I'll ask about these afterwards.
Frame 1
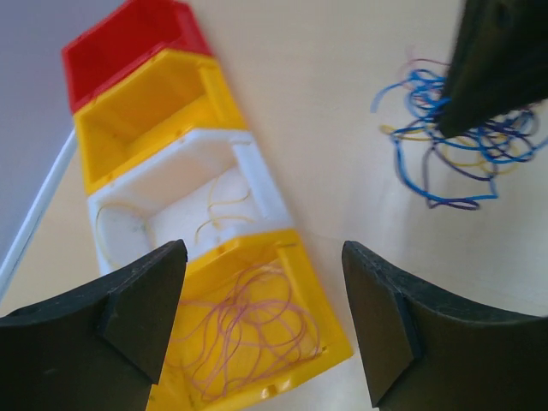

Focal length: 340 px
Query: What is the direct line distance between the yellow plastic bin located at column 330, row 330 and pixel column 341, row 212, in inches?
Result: 4.5 in.
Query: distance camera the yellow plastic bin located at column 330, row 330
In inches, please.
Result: 10.7 in.
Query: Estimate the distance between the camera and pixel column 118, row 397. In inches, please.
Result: 3.5 in.
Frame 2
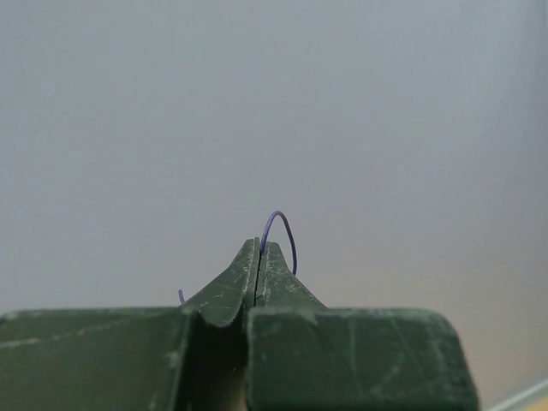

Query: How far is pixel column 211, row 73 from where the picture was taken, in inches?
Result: 17.8 in.
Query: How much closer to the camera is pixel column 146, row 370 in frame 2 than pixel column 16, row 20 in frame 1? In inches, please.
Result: 15.2 in.
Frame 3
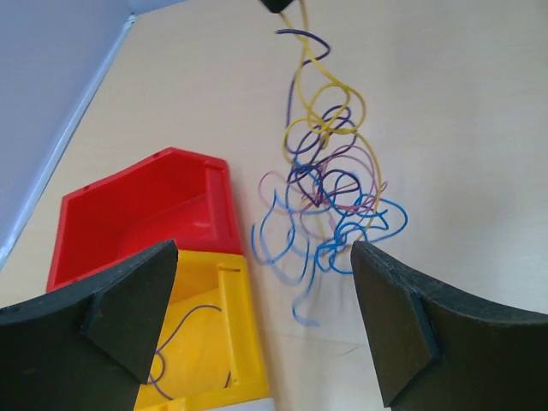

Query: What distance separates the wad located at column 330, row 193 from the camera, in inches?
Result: 13.6 in.
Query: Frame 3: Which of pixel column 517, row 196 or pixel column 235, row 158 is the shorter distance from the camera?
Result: Pixel column 517, row 196.
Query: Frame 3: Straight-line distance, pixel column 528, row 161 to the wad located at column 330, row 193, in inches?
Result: 7.0 in.
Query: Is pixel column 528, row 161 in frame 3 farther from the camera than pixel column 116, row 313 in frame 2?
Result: Yes.
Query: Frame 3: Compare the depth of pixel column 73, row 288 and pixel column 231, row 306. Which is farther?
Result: Pixel column 231, row 306.
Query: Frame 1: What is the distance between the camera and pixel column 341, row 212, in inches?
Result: 13.2 in.
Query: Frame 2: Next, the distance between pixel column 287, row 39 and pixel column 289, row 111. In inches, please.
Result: 3.9 in.
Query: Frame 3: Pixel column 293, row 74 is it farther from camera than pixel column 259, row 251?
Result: Yes.
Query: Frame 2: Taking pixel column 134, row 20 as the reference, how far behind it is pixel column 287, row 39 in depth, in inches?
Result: 2.5 in.
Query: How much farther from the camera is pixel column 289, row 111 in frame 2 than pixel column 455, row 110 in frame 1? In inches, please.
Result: 12.8 in.
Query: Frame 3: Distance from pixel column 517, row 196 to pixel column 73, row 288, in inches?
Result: 12.8 in.
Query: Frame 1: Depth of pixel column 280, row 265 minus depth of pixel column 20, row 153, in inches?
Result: -4.7 in.
